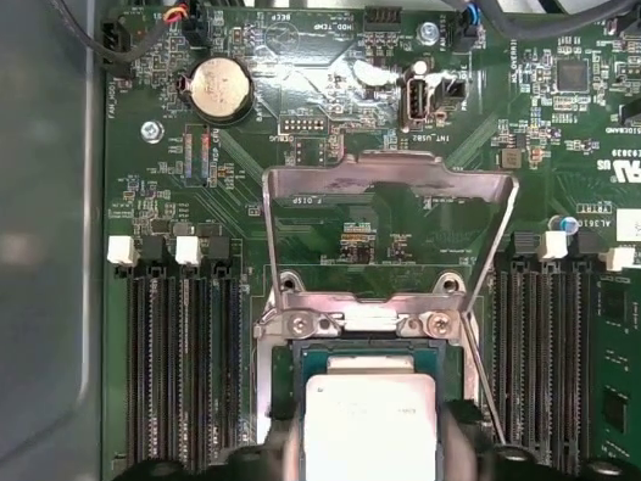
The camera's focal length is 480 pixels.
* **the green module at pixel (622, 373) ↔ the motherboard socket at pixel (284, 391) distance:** 10.9 cm
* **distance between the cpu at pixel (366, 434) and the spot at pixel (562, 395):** 7.0 cm
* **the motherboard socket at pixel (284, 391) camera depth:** 16.6 cm
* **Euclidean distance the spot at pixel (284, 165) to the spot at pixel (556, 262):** 9.8 cm
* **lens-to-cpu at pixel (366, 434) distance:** 15.5 cm
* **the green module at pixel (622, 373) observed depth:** 14.4 cm
